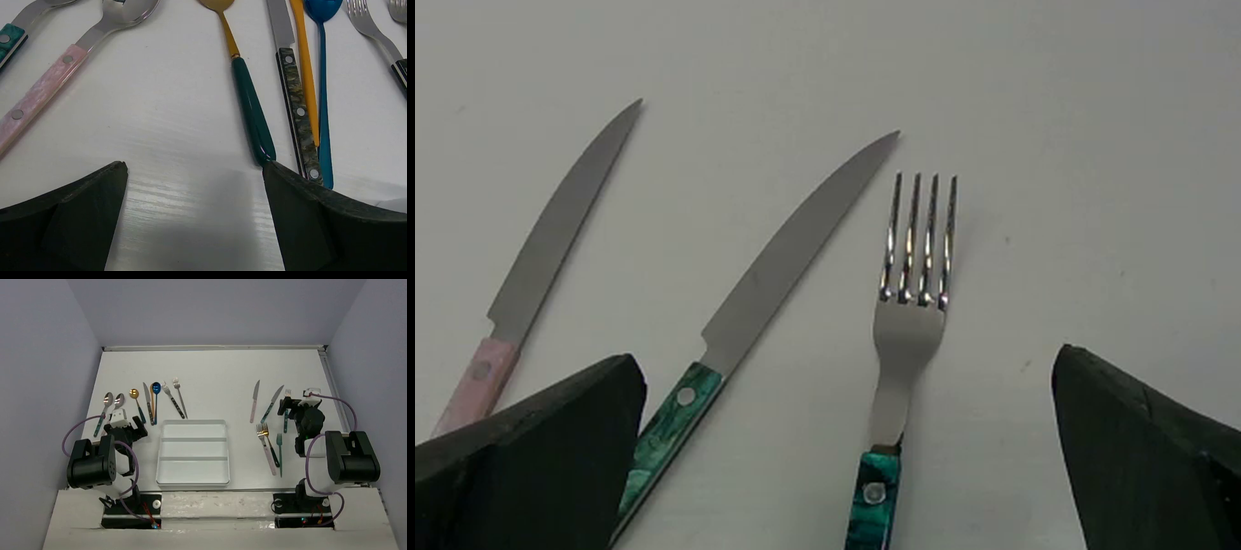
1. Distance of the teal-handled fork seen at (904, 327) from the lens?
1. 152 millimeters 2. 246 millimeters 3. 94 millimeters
2. 246 millimeters
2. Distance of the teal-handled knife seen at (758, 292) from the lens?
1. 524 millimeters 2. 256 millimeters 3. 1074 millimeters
2. 256 millimeters
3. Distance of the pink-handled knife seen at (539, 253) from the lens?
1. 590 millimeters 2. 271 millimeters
2. 271 millimeters
